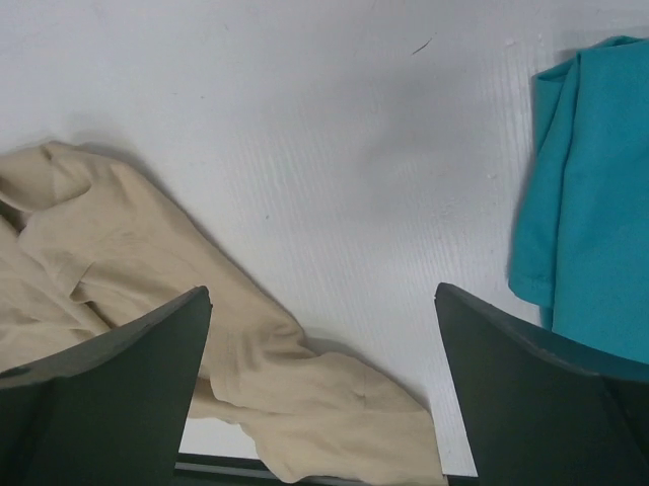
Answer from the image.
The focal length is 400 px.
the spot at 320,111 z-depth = 263mm
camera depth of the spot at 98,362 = 80mm
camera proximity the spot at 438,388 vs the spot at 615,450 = the spot at 615,450
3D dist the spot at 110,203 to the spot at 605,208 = 351mm
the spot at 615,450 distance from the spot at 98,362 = 93mm
